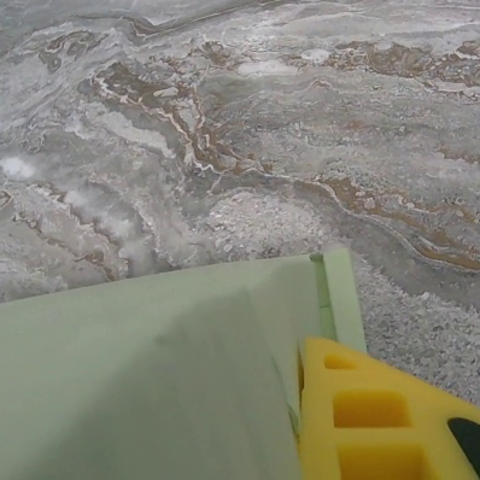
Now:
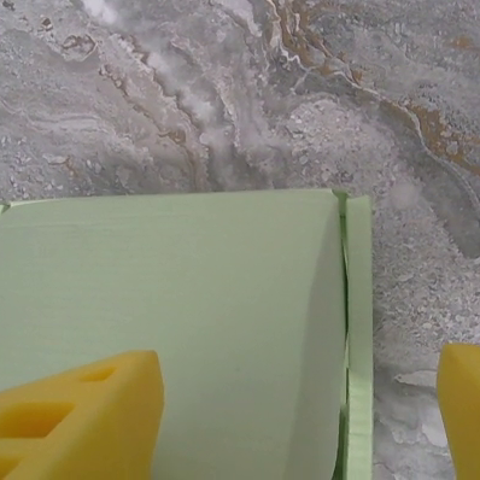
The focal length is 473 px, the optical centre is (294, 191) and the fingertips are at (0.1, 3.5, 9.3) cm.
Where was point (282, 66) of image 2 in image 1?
[197, 176]
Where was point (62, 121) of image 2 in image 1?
out of view
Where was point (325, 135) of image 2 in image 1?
[245, 221]
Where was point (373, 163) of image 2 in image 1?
[297, 234]
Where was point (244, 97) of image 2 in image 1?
[162, 208]
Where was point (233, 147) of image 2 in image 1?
[154, 253]
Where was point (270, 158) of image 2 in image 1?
[193, 254]
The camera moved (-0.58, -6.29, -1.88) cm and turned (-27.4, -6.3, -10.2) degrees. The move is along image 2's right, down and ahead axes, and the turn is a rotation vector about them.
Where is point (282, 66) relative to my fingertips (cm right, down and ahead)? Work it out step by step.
Same point in image 1: (197, 176)
Lens distortion: small
Without the rotation = (197, 176) rotated by (27.4, 6.3, 10.2) degrees = (267, -86)
Shift in y = -86 − 66 = -152 px
Pixels from centre = -86 − 191 = -277 px
Depth = (focal length × move down − pixels from centre × move ahead) / shift = (473 × (-6.29) − (-277) × (-1.88)) / (-152) = (-2975.17 − 520.76) / (-152) = -3495.93 / (-152) = 23.0 cm
Right of the camera = (x − centre x) × depth / focal length = (282 − 294) × 23.0 / 473 = -0.6 cm
Down from the camera = (y − centre y) × depth / focal length = (66 − 191) × 23.0 / 473 = -6.1 cm
Offset = (right, down, depth) − fingertips = (-0.6, -6.1, 23.0) − (0.1, 3.5, 9.3) = (-0.7, -9.6, 13.7) cm
Between the fingers? no
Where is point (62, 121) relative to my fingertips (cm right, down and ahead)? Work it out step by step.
Same point in image 1: out of view, so can't triangulate
Estimated depth ≈ 25.3 cm
Right of the camera ≈ -12.6 cm
Down from the camera ≈ -3.8 cm
Offset = (right, down, depth) − fingertips = (-12.6, -3.8, 25.3) − (0.1, 3.5, 9.3) = (-12.7, -7.3, 16.0) cm
Between the fingers? no
